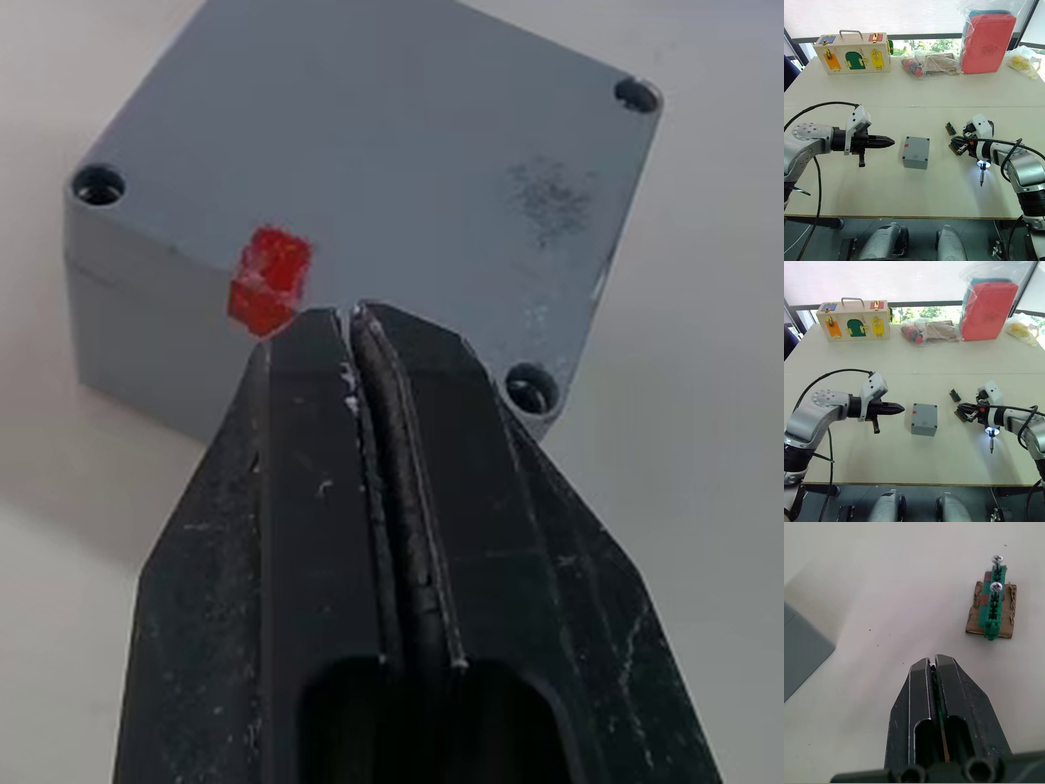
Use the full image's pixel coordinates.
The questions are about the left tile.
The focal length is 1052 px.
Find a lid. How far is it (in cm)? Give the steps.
Location: (420, 137)
Edges: (138, 91), (613, 250)
Size in pixels = sqrt((613 - 138)^2 + (250 - 91)^2) = 501 px
True size: about 7.3 cm
Distance from the camera = focal length * true size / size in pixels = 1052 * 7.3 / 501 = 15.3 cm
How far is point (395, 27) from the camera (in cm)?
17.1
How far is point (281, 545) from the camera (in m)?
0.06
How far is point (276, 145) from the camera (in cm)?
15.3
